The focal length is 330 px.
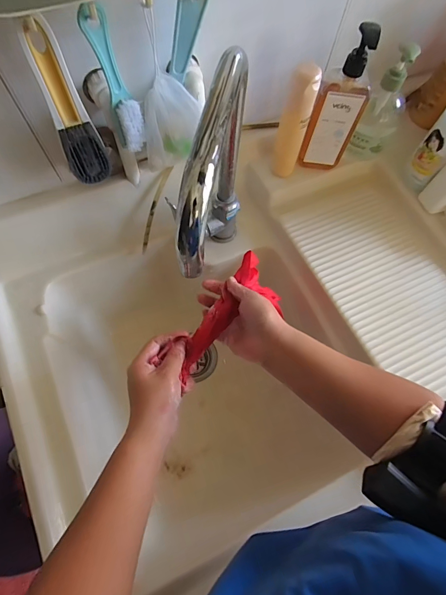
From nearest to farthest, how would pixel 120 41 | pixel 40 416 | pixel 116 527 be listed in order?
pixel 116 527
pixel 120 41
pixel 40 416

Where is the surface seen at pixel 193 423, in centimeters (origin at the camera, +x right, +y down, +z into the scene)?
(-6.1, 25.9, 67.7)

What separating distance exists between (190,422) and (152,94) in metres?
0.575

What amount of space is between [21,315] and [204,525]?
0.484m

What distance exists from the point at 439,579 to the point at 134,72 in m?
0.539

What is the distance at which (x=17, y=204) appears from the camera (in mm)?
493

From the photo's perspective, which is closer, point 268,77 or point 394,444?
point 394,444

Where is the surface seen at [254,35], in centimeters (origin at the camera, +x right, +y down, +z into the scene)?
(4.7, -39.3, 49.4)

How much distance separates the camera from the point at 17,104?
38.0cm

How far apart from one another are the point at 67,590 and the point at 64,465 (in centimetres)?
20.8

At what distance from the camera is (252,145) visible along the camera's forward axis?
57.7 cm

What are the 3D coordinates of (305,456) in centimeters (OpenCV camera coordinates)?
(15.7, 30.5, 63.1)

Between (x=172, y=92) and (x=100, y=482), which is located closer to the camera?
(x=100, y=482)

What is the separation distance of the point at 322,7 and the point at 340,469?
728 mm

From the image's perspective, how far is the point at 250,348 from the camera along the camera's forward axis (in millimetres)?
384

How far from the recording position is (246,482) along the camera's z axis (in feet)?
2.077

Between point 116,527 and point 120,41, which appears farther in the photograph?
point 120,41

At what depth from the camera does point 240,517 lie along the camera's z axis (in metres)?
0.606

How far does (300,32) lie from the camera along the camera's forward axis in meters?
0.475

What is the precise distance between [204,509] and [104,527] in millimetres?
391

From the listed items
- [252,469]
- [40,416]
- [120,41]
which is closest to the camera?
[120,41]

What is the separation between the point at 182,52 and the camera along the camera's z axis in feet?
1.239

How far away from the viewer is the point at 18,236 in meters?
0.513
